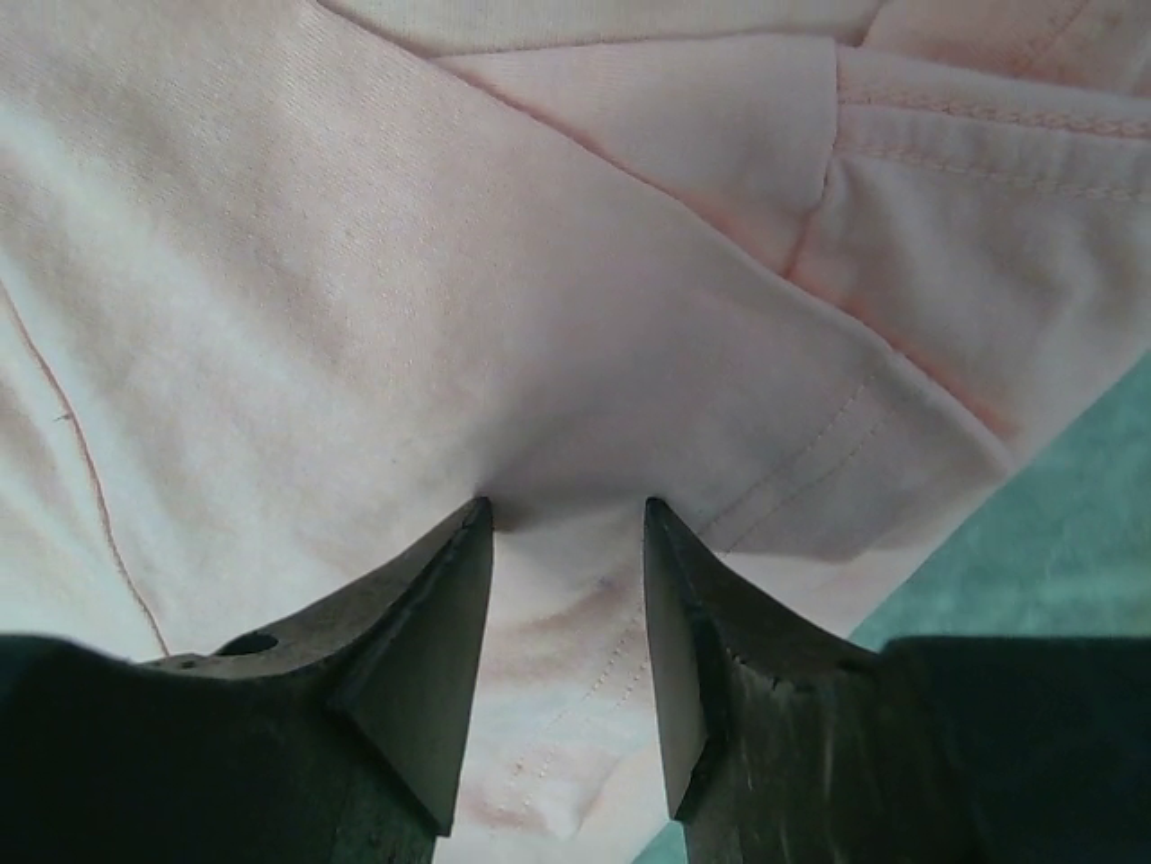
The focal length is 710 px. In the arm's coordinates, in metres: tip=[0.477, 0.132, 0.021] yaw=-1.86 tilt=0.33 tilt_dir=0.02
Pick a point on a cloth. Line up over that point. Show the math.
Cloth: pixel (788, 279)
Where the gripper would land: (564, 516)
Gap right in the image ≈ 0.039 m
Gap up in the image ≈ 0.051 m
Image right, in the arm's axes = (cos(yaw), sin(yaw)) = (cos(-1.86), sin(-1.86)) = (-0.285, -0.958)
Image up, in the arm's axes = (-sin(yaw), cos(yaw)) = (0.958, -0.285)
Move = gap right · image right + gap up · image up = 0.039 · (-0.285, -0.958) + 0.051 · (0.958, -0.285) = (0.038, -0.052) m
New position = tip + move = (0.477, 0.132) + (0.038, -0.052) = (0.515, 0.080) m
Distance to move = √(0.038² + (-0.052)²) = 0.064 m
Already lined up (within 0.02 m)? 0.064 ≥ 0.02, so no
